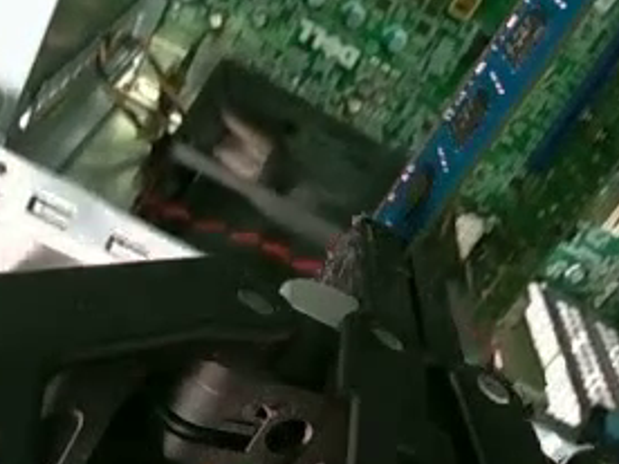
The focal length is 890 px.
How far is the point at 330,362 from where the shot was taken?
0.121m

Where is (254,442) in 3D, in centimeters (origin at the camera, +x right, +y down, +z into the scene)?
(-0.7, 2.7, 11.3)

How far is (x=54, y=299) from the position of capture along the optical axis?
9.8cm

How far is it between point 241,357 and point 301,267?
0.423 feet

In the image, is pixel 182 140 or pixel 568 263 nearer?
pixel 182 140

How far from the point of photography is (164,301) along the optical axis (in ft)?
0.352

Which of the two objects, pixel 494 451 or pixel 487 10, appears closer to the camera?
pixel 494 451

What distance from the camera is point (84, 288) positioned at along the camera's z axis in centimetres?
10.2

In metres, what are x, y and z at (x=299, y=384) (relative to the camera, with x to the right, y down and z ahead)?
(-0.001, 0.020, 0.117)

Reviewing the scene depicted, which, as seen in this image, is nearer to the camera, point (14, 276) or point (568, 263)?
point (14, 276)

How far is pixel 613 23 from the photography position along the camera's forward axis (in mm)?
354

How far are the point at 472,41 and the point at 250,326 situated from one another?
27.1cm

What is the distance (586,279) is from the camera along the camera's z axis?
0.401m

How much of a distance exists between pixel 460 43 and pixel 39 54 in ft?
0.610

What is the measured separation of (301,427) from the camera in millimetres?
116

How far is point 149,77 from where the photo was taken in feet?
1.080

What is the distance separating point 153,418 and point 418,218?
0.079 metres

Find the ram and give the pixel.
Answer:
[514,45]
